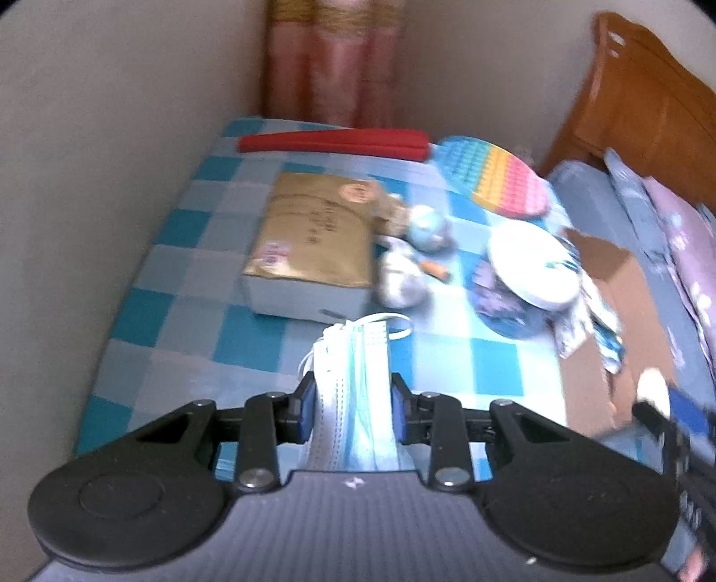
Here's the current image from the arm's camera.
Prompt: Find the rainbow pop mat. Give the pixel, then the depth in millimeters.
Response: (496, 179), 459 millimetres

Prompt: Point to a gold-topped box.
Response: (313, 241)

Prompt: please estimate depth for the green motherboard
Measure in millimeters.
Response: I can't see the green motherboard here.

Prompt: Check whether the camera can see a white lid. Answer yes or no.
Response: Yes

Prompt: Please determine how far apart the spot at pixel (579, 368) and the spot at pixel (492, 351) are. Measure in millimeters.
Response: Between the spot at pixel (579, 368) and the spot at pixel (492, 351), the distance is 92 millimetres.

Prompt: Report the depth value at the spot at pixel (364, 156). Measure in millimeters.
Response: The distance between the lens and the spot at pixel (364, 156) is 446 millimetres.

